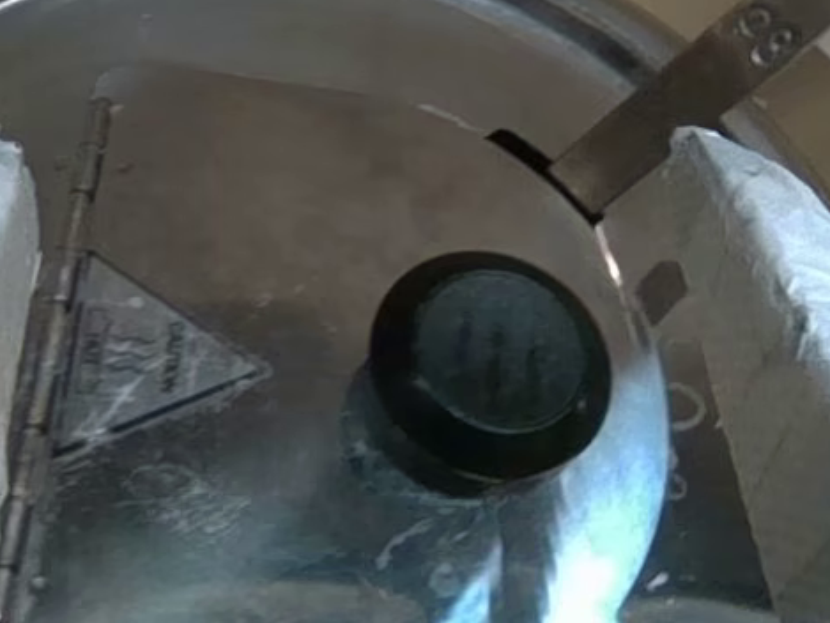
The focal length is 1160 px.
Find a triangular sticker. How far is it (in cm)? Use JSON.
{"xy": [153, 365], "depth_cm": 21.7}
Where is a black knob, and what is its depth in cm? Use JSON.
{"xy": [491, 379], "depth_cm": 20.4}
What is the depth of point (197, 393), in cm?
21.5
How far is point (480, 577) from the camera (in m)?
0.20
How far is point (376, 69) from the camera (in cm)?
26.0
